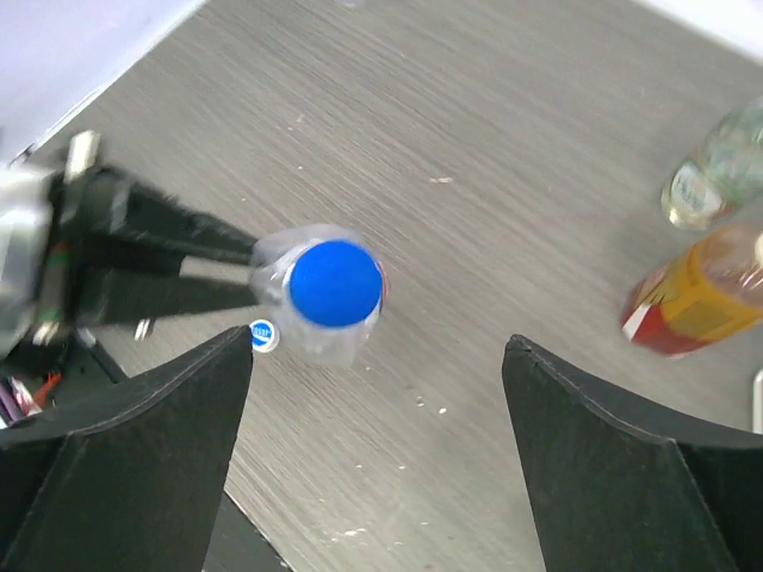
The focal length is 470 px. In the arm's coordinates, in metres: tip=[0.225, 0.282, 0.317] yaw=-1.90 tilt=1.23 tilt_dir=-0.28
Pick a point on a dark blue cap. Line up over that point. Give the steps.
Dark blue cap: at (337, 283)
Going straight down, the gripper lands at: (423, 416)
Gap right in the image ≈ -0.012 m
Gap up in the image ≈ 0.018 m
Image right, in the arm's axes = (cos(yaw), sin(yaw)) = (cos(-1.90), sin(-1.90)) = (-0.323, -0.946)
Image up, in the arm's axes = (-sin(yaw), cos(yaw)) = (0.946, -0.323)
Move = gap right · image right + gap up · image up = -0.012 · (-0.323, -0.946) + 0.018 · (0.946, -0.323) = (0.021, 0.006) m
Goal = tip + move = (0.225, 0.282) + (0.021, 0.006) = (0.246, 0.288) m
Length of the move = √(0.021² + 0.006²) = 0.022 m
Lined up to begin with (within 0.02 m)? 0.022 ≥ 0.02, so no
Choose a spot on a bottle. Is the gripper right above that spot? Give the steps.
Bottle: at (700, 298)
Going straight down, the gripper lands at: (423, 416)
Gap right in the image ≈ 0.195 m
Gap up in the image ≈ 0.066 m
Image right, in the arm's axes = (cos(yaw), sin(yaw)) = (cos(-1.90), sin(-1.90)) = (-0.323, -0.946)
Image up, in the arm's axes = (-sin(yaw), cos(yaw)) = (0.946, -0.323)
Move = gap right · image right + gap up · image up = 0.195 · (-0.323, -0.946) + 0.066 · (0.946, -0.323) = (-0.001, -0.206) m
Goal = tip + move = (0.225, 0.282) + (-0.001, -0.206) = (0.224, 0.076) m
Length of the move = √((-0.001)² + (-0.206)²) = 0.206 m
Lined up (within 0.02 m)? 0.206 ≥ 0.02, so no
